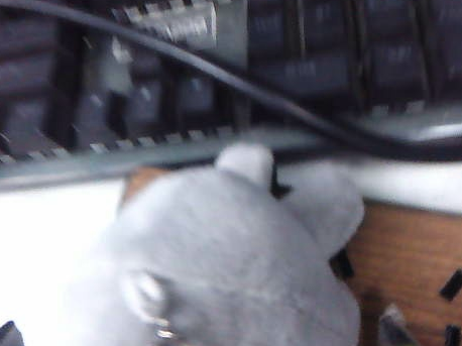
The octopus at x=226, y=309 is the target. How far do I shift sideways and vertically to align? The planar move that aligns the end effector with the octopus at x=226, y=309 is 0.007 metres right and 0.017 metres up.
